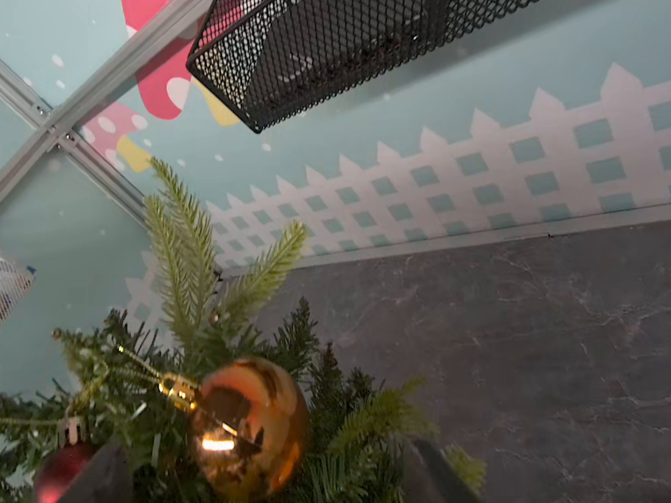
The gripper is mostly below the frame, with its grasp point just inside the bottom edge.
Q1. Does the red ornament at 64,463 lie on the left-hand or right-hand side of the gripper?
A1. That's left.

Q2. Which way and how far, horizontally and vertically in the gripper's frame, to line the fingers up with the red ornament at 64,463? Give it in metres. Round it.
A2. Move the gripper 0.08 m to the left and 0.06 m down.

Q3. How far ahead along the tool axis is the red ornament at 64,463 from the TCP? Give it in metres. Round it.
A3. Approx. 0.05 m.

